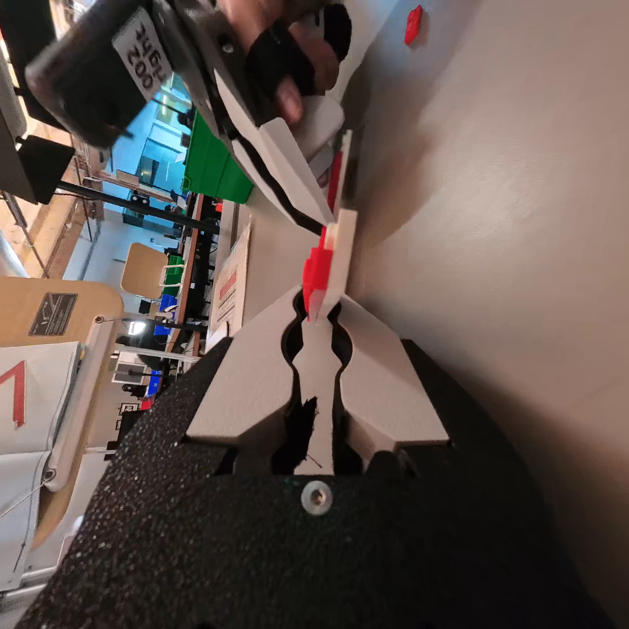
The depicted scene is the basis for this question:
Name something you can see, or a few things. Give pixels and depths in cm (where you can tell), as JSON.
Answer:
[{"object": "wooden stand", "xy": [98, 299], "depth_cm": 40.3}, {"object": "assembly", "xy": [317, 269]}, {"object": "green bin", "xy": [214, 177], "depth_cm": 41.5}]

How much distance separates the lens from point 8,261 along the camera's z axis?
327.0 cm

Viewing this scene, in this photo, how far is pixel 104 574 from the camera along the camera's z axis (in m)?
0.041

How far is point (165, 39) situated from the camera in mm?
167

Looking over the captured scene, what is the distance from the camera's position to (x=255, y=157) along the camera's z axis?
18.3 cm

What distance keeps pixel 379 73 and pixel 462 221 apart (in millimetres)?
145

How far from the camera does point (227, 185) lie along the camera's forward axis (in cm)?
43.4

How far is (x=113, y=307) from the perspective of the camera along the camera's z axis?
40.3cm

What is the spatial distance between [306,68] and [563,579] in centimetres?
21.5

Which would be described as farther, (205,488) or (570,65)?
(570,65)

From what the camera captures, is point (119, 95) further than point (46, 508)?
No

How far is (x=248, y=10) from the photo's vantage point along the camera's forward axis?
5.43 inches

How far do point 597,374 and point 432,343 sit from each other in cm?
4.8

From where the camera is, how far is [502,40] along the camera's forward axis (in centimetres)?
10.7

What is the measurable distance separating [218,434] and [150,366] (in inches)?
153.81

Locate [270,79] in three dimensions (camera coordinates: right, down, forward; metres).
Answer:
(-0.023, -0.126, 0.141)

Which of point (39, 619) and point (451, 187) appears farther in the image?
point (451, 187)

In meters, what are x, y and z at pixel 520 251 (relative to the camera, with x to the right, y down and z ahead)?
(0.069, -0.021, 0.088)
